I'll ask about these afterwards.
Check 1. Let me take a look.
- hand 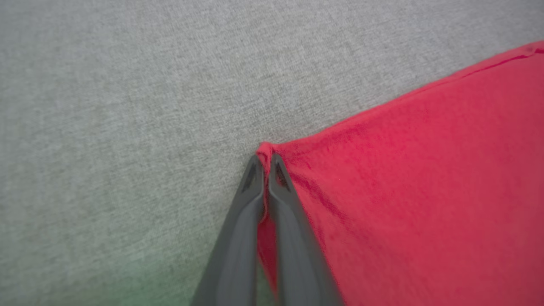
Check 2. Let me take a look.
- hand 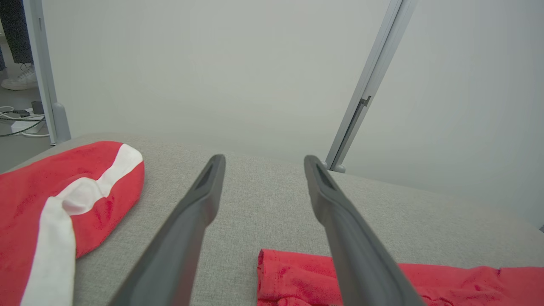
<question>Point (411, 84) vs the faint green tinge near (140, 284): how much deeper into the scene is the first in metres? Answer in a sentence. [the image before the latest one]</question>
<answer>It's 0.030 m deeper.</answer>
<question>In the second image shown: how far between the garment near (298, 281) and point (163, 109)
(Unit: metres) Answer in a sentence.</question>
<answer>It's about 0.680 m.</answer>
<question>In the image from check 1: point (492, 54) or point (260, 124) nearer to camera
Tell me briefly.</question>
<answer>Point (260, 124), it seems.</answer>
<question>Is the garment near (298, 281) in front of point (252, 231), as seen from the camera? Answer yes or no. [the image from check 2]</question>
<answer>Yes.</answer>
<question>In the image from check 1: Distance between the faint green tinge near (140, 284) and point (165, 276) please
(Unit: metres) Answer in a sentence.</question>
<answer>It comes to 0.009 m.</answer>
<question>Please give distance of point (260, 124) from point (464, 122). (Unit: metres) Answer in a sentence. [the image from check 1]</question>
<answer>That's roughly 0.104 m.</answer>
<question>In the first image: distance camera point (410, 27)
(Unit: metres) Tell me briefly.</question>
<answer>Estimated at 0.116 m.</answer>
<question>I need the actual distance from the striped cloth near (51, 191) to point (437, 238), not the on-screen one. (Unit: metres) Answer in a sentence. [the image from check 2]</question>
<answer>They're about 0.517 m apart.</answer>
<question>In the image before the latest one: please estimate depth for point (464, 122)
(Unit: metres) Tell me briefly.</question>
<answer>Somewhere near 0.103 m.</answer>
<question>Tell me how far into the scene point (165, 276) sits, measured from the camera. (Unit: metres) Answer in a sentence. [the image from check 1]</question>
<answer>Point (165, 276) sits about 0.077 m away.</answer>
